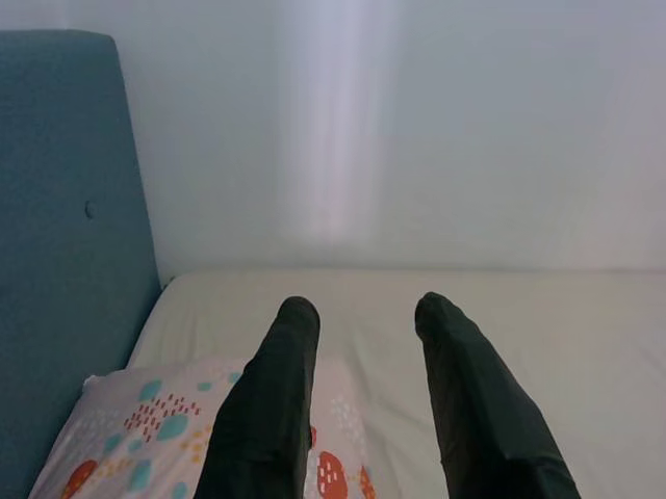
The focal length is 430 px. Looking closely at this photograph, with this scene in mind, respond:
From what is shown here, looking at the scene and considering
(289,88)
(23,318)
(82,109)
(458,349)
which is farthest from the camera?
(289,88)

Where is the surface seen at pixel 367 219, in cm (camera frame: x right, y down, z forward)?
(6.6, -6.0, 89.7)

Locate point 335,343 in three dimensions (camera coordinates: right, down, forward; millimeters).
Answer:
(-1, 166, 742)

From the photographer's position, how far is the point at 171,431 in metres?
0.413

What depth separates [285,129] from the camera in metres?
0.792

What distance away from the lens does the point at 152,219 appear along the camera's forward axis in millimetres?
835

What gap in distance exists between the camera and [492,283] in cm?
94.4

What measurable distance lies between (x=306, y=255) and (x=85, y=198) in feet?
1.481

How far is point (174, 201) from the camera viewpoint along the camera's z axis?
82.4 centimetres

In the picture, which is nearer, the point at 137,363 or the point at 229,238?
the point at 137,363

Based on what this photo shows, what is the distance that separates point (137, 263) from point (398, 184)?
0.519 m

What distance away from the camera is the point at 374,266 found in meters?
0.954

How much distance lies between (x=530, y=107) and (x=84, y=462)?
34.53 inches

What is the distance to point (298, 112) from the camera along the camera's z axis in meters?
0.781

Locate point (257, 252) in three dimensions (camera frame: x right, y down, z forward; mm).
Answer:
(-166, 8, 901)

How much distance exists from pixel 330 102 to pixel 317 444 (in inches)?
22.88

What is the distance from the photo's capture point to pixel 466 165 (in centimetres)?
86.0

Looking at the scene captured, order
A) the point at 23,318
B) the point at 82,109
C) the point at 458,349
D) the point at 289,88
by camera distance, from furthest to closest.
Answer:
the point at 289,88 → the point at 82,109 → the point at 23,318 → the point at 458,349

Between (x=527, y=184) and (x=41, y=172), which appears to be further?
(x=527, y=184)

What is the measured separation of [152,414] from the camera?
1.427 ft

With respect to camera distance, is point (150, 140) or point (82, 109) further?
point (150, 140)

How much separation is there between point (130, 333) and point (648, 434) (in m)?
0.836

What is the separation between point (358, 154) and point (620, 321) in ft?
2.070
